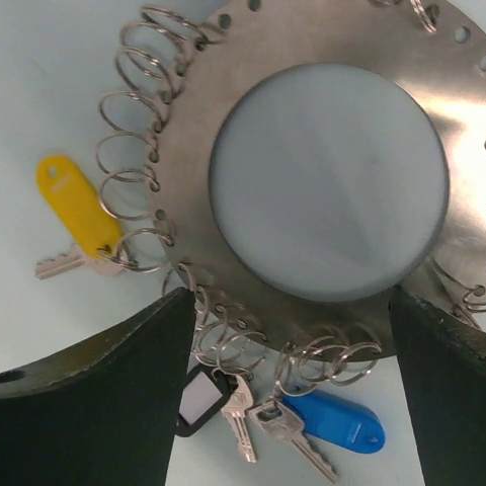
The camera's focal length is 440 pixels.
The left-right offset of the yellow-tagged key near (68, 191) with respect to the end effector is 4 inches left.
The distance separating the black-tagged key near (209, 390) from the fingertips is 3 inches.
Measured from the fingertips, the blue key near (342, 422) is 3 inches away.
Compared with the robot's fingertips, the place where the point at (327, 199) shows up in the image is higher.
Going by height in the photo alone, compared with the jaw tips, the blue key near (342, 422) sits lower.
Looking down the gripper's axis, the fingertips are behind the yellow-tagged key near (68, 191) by 2 inches.
